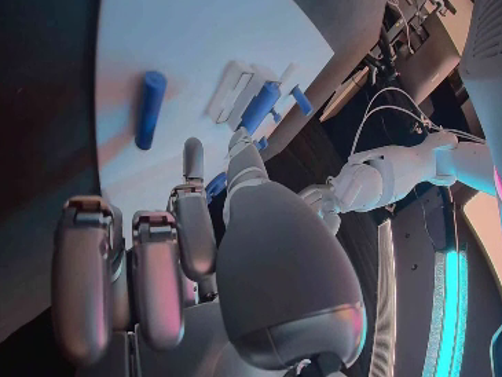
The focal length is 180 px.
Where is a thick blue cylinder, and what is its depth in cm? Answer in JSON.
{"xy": [154, 83], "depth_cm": 9.4}
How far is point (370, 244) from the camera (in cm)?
213.7
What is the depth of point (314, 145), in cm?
196.4
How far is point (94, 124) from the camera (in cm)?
9.8
